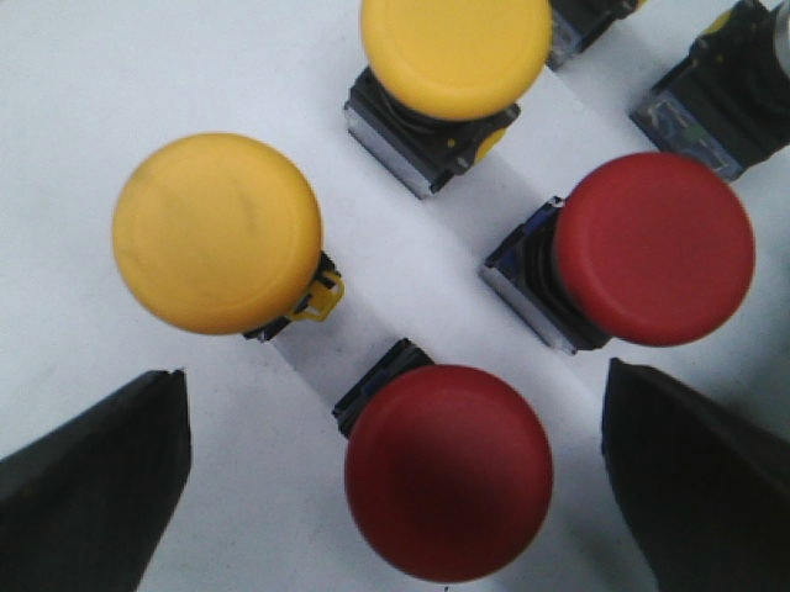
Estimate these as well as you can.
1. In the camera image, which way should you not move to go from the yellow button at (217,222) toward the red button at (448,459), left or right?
Left.
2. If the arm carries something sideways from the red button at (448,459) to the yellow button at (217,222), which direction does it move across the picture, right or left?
Left.
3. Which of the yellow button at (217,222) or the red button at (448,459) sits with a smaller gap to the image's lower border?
The red button.
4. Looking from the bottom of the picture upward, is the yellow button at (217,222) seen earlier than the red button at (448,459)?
No.
